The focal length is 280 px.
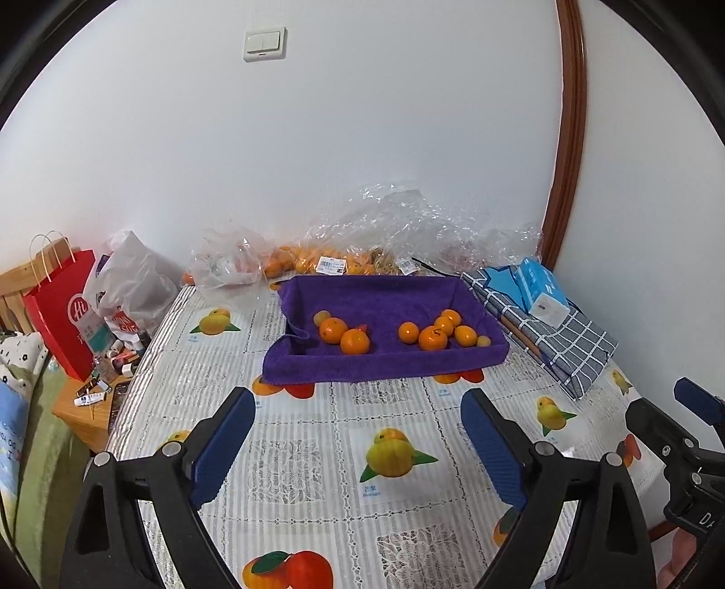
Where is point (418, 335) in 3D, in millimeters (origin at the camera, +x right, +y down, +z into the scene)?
(89, 32, 401)

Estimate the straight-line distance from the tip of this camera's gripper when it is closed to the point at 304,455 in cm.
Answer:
18.5

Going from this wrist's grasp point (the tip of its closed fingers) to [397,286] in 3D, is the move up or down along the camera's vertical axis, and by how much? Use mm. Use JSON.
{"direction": "up", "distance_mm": 88}

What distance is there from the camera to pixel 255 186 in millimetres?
539

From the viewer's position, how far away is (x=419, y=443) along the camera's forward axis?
0.940 feet

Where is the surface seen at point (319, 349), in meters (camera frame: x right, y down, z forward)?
(-0.055, 0.050, 0.394)

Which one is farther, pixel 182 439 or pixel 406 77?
pixel 406 77

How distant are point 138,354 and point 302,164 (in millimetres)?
590

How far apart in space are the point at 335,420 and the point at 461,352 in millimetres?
192

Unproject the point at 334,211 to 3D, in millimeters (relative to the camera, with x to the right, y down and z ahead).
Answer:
(-52, -227, 587)

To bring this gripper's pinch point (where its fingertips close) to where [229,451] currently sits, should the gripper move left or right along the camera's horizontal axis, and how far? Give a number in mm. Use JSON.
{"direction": "left", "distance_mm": 44}

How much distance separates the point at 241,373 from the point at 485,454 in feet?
1.105

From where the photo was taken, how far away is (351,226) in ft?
1.945

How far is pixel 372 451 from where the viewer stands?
0.902ft

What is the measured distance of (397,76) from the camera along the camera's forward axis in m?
0.432

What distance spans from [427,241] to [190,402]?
0.566m

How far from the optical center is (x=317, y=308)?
472 millimetres

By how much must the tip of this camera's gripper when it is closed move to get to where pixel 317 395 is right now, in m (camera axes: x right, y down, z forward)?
(-0.050, 0.066, 0.203)

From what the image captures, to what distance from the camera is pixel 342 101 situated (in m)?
0.459

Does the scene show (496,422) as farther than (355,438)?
No

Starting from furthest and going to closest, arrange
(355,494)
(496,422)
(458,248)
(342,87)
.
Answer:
(458,248) → (342,87) → (355,494) → (496,422)

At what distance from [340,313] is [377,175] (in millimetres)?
333

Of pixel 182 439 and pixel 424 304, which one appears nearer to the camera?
pixel 182 439

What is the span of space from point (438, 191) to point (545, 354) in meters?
0.439

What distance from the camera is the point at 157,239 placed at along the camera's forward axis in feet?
1.831

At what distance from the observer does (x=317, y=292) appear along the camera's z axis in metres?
0.490

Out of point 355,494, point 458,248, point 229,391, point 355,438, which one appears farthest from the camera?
point 458,248
